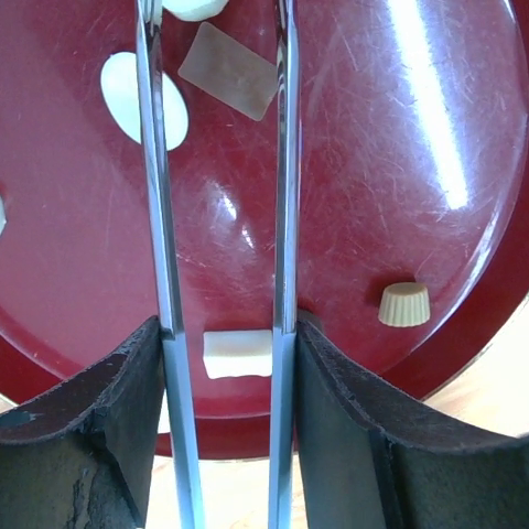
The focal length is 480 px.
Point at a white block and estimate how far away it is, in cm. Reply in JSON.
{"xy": [236, 349], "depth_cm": 24.6}
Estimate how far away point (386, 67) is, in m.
0.194
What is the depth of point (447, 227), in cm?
23.0
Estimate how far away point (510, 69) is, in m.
0.194
